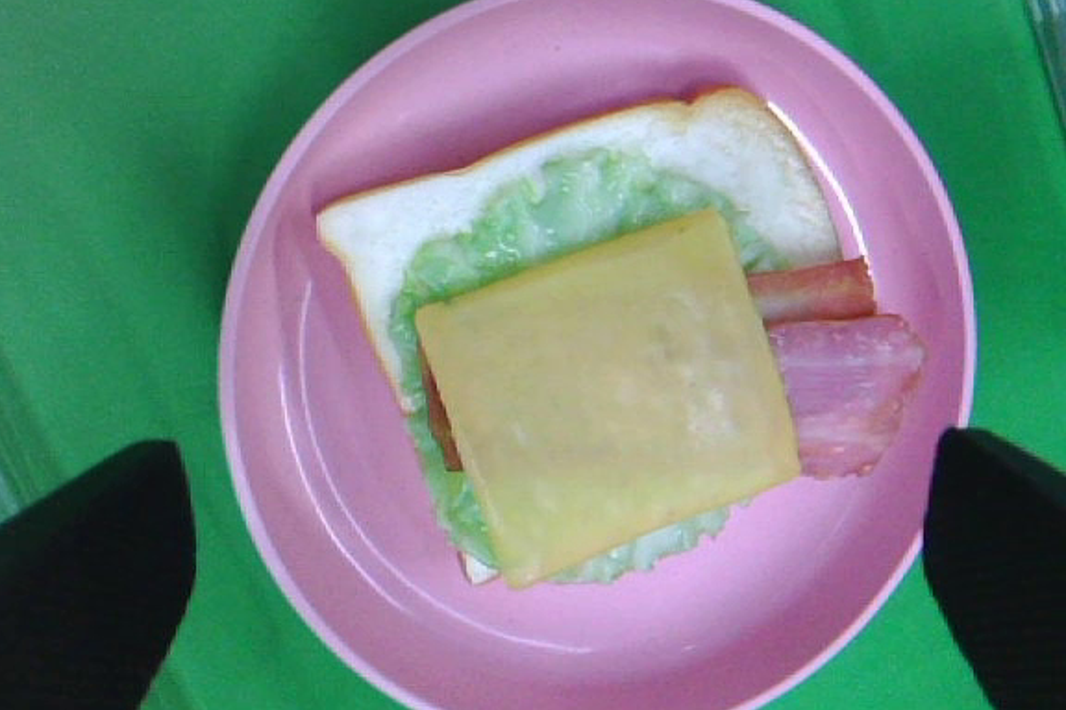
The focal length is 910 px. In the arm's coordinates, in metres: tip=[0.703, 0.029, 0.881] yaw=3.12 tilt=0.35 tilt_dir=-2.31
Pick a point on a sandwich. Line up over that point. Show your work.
Sandwich: at (609, 309)
Spot straight below the gripper: (443, 337)
Gap right in the picture ≈ 0.044 m
Gap up in the picture ≈ 0.006 m
Picture right, in the arm's axes = (cos(yaw), sin(yaw)) = (cos(3.12), sin(3.12)) = (-1.000, 0.022)
Picture up, in the arm's axes = (-sin(yaw), cos(yaw)) = (-0.022, -1.000)
Move = gap right × picture right + gap up × picture up = 0.044 × (-1.000, 0.022) + 0.006 × (-0.022, -1.000) = (-0.044, -0.005) m
Goal = tip + move = (0.703, 0.029) + (-0.044, -0.005) = (0.659, 0.024) m
Length of the move = √((-0.044)² + (-0.005)²) = 0.044 m
Already lined up (within 0.02 m)? 0.044 ≥ 0.02, so no
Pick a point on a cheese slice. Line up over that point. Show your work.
Cheese slice: at (609, 381)
Spot straight below the gripper: (443, 337)
Gap right in the picture ≈ 0.045 m
Gap up in the picture ≈ -0.014 m
Picture right, in the arm's axes = (cos(yaw), sin(yaw)) = (cos(3.12), sin(3.12)) = (-1.000, 0.022)
Picture up, in the arm's axes = (-sin(yaw), cos(yaw)) = (-0.022, -1.000)
Move = gap right × picture right + gap up × picture up = 0.045 × (-1.000, 0.022) + (-0.014) × (-0.022, -1.000) = (-0.045, 0.015) m
Goal = tip + move = (0.703, 0.029) + (-0.045, 0.015) = (0.658, 0.044) m
Length of the move = √((-0.045)² + 0.015²) = 0.047 m
Already lined up (within 0.02 m)? 0.047 ≥ 0.02, so no
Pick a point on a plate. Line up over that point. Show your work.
Plate: at (667, 651)
Spot straight below the gripper: (443, 337)
Gap right in the picture ≈ 0.070 m
Gap up in the picture ≈ -0.101 m
Picture right, in the arm's axes = (cos(yaw), sin(yaw)) = (cos(3.12), sin(3.12)) = (-1.000, 0.022)
Picture up, in the arm's axes = (-sin(yaw), cos(yaw)) = (-0.022, -1.000)
Move = gap right × picture right + gap up × picture up = 0.070 × (-1.000, 0.022) + (-0.101) × (-0.022, -1.000) = (-0.068, 0.103) m
Goal = tip + move = (0.703, 0.029) + (-0.068, 0.103) = (0.635, 0.132) m
Length of the move = √((-0.068)² + 0.103²) = 0.123 m
Already lined up (within 0.02 m)? 0.123 ≥ 0.02, so no
